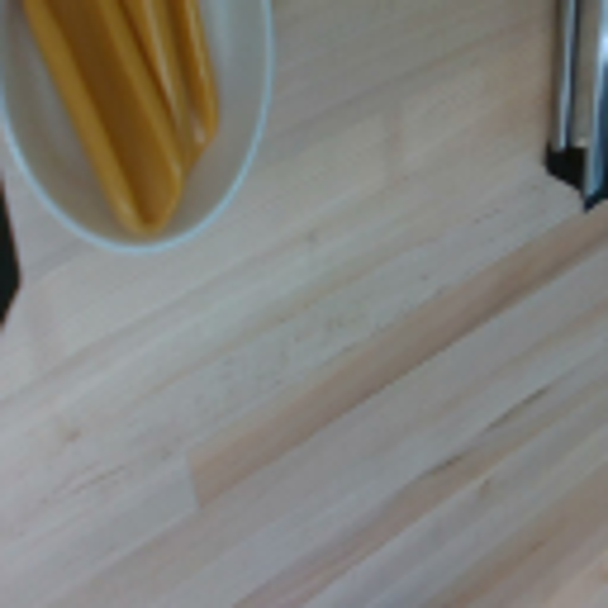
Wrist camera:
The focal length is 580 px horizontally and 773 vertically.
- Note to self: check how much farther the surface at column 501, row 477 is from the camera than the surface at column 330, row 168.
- 0.159 meters
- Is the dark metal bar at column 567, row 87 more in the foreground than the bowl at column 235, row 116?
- no
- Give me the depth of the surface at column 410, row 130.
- 0.358 meters
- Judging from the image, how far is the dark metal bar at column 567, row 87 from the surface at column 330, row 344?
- 0.198 meters
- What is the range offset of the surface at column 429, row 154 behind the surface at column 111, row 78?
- 0.109 meters
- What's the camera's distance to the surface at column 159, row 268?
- 0.317 meters
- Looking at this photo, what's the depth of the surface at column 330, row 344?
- 0.382 meters
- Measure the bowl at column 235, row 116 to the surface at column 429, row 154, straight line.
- 0.139 meters
